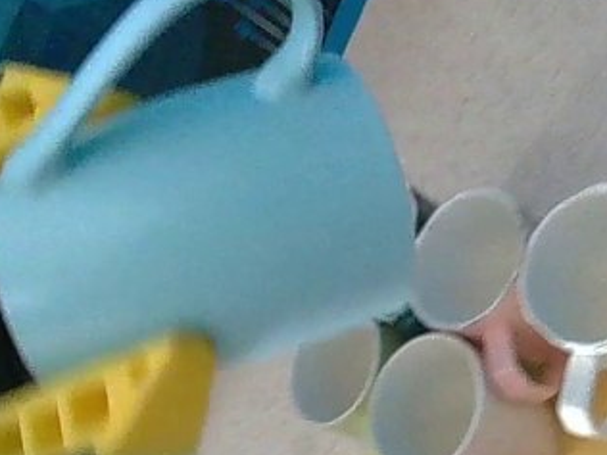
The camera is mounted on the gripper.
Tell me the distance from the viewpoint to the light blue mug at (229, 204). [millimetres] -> around 189 mm
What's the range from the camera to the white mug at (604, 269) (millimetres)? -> around 374 mm
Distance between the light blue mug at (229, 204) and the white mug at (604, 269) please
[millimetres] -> around 254 mm
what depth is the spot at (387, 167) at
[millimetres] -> around 196 mm
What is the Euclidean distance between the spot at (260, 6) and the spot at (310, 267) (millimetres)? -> around 710 mm
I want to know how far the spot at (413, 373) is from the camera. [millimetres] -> around 436 mm
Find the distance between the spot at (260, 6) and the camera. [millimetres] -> around 856 mm
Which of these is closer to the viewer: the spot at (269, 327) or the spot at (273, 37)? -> the spot at (269, 327)
